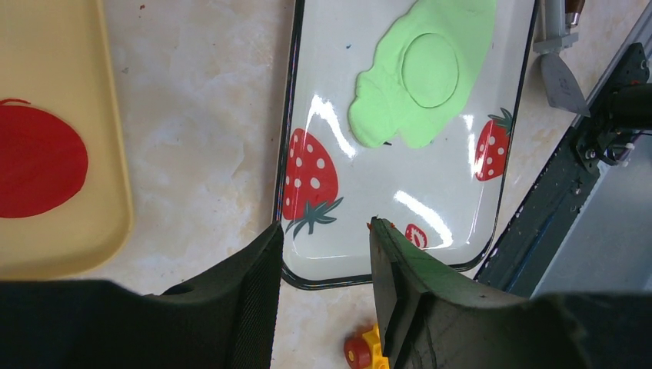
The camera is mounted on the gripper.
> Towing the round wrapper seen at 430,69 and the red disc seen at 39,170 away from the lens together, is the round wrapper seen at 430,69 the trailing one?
no
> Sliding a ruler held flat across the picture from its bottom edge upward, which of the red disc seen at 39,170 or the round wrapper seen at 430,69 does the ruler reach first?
the red disc
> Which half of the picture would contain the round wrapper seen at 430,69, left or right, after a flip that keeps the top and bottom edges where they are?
left
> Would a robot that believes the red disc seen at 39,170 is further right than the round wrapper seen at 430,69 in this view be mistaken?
yes
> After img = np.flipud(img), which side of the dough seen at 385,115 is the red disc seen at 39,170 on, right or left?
left
